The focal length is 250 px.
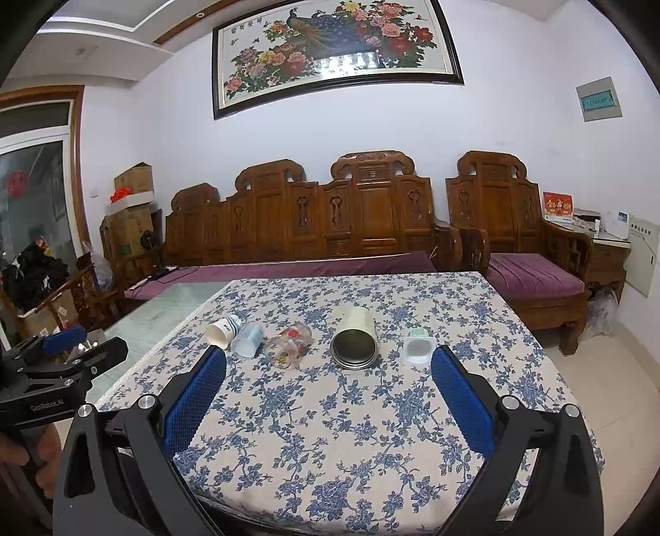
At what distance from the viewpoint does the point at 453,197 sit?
1.384m

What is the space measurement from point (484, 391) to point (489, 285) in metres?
0.803

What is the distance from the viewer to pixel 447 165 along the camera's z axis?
4.501 feet

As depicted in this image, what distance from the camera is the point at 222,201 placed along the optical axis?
176.1 cm

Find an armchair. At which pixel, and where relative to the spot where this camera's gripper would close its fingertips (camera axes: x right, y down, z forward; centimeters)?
(532, 272), offset (99.3, -6.2, 81.4)

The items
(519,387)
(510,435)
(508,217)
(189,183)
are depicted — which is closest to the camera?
(510,435)

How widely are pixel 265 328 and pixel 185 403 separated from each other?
0.595 m

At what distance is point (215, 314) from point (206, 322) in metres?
0.059

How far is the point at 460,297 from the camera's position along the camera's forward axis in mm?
678

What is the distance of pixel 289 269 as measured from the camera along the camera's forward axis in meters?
1.471

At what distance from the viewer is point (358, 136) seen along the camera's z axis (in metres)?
1.438

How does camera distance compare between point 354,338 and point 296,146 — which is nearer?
point 354,338

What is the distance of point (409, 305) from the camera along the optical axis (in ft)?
2.238

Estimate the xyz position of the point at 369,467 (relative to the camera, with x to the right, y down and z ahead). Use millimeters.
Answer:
(55, 255, 268)

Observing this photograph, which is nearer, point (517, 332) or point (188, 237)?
point (517, 332)

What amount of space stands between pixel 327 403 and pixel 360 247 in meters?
1.236

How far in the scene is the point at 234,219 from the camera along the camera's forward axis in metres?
1.725

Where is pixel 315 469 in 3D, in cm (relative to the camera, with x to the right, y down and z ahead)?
(-1.8, 26.1, 27.4)
